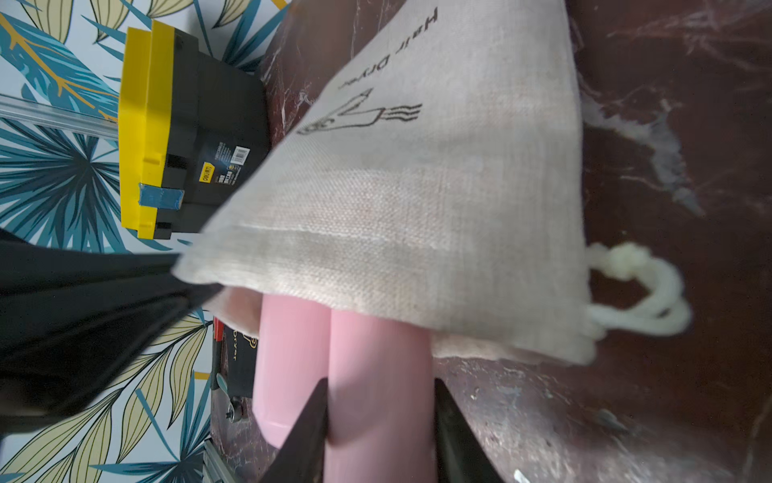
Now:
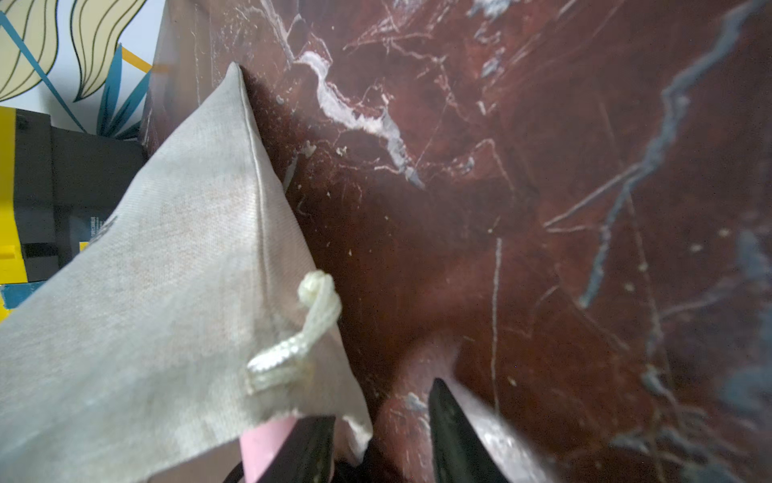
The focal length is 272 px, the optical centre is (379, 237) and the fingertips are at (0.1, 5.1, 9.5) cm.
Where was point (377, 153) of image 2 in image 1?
[630, 161]
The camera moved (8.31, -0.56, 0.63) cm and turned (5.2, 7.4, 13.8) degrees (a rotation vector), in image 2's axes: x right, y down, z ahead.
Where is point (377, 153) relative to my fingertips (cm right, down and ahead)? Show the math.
Match in image 1: (630, 161)
Lens distortion: small
Without the rotation = (630, 161) rotated by (-5.2, -7.4, -13.8) degrees = (548, 146)
Shift in x = 548 - 377 = 171 px
Pixels from centre = 548 - 379 = 169 px
Depth = (focal length * move right - pixels from centre * move ahead) / shift = (272 * 8.31 - 169 * 0.63) / 171 = (2260.32 - 106.47) / 171 = 2153.85 / 171 = 12.6 cm
Right of the camera ~ -0.1 cm
Down from the camera ~ -3.6 cm
Offset = (right, down, depth) - fingertips = (-0.1, -3.6, 12.6) - (0.1, 5.1, 9.5) = (-0.2, -8.7, 3.1) cm
Between the fingers? no
